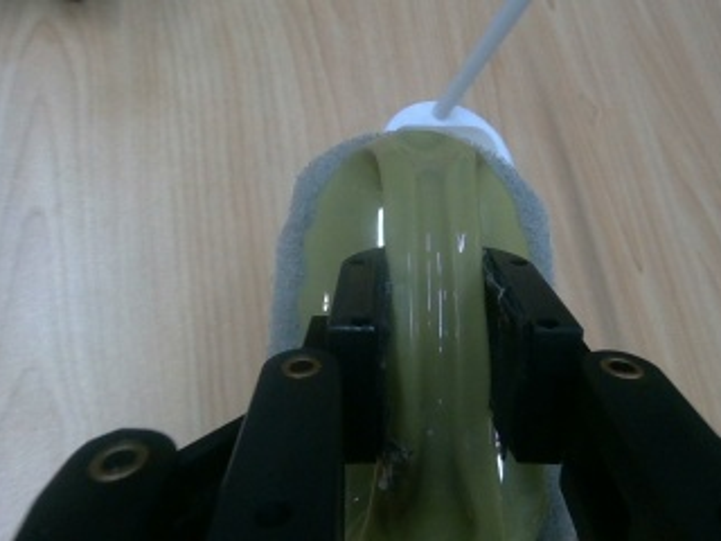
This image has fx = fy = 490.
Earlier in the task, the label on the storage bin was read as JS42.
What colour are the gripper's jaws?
Black
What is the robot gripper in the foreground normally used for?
Grasping and holding objects
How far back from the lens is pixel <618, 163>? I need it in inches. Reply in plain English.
The z-distance from the camera to pixel <618, 163> is 11.0 in.
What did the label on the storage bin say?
JS42
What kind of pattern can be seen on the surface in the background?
It has a light wood-grain pattern with streaky lines.
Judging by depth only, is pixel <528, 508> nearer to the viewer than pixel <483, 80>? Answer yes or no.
Yes.
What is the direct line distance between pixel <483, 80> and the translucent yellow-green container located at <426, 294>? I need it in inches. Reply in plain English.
The vector from pixel <483, 80> to the translucent yellow-green container located at <426, 294> has a length of 8.6 in.
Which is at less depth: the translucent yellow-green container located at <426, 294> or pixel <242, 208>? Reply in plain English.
Of the translucent yellow-green container located at <426, 294> and pixel <242, 208>, the lower depth value goes to the translucent yellow-green container located at <426, 294>.
